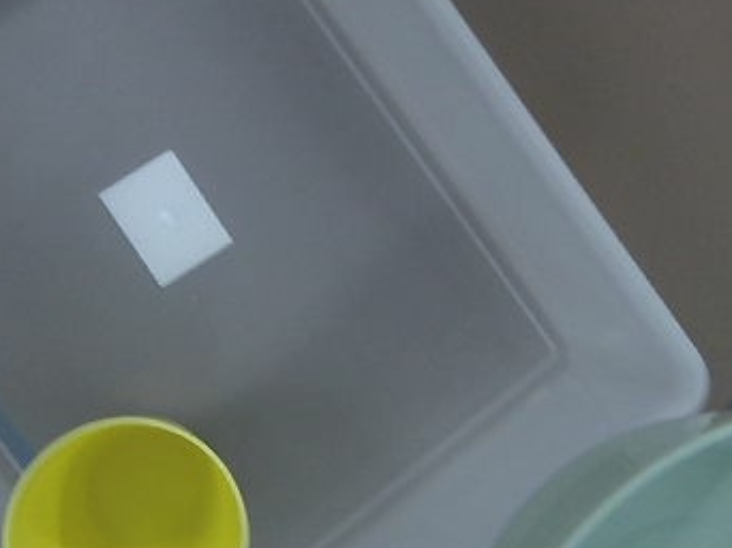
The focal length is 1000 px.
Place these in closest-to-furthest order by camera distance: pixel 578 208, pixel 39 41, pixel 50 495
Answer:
1. pixel 578 208
2. pixel 50 495
3. pixel 39 41

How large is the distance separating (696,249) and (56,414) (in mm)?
287

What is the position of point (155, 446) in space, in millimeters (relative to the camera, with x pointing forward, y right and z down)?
(408, -85, 70)

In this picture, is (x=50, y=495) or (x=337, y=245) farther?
(x=337, y=245)

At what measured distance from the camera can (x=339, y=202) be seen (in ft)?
1.395

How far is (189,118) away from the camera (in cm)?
41.6

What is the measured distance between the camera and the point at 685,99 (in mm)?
451

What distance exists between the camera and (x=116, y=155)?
0.411m

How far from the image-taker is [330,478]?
0.424m

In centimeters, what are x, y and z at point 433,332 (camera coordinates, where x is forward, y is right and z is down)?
(43.1, 2.9, 2.5)

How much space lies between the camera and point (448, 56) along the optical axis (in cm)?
34.8

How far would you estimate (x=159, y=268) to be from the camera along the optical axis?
16.28 inches

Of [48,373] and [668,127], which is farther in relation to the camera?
[668,127]

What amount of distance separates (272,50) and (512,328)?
0.158 metres

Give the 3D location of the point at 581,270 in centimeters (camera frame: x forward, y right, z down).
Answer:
(37.2, 8.1, -0.1)

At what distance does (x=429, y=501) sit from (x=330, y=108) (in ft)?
0.567

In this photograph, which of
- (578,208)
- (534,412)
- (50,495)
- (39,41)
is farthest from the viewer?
(534,412)

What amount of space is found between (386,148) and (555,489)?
0.256m

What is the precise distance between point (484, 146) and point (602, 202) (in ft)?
0.303

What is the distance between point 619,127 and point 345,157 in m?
0.126

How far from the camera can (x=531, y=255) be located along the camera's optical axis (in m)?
0.413

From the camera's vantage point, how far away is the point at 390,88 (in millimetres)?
424

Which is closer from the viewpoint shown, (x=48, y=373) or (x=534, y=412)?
(x=48, y=373)
